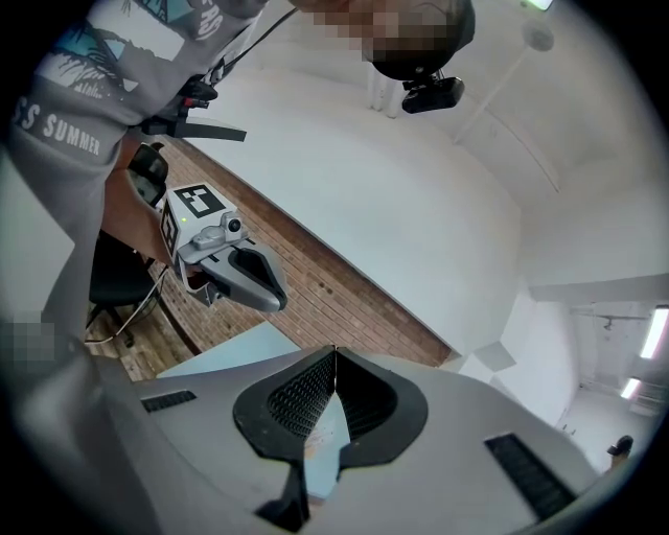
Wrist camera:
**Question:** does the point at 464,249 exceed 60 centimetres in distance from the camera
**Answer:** Yes.

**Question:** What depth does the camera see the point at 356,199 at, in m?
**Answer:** 0.984 metres.

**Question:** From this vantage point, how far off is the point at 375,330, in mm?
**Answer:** 1051 millimetres.

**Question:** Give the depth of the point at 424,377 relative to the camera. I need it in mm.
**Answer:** 66 millimetres.

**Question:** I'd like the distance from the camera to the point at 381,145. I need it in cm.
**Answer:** 103.2 centimetres.

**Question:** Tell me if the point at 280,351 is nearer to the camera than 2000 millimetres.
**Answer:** Yes.

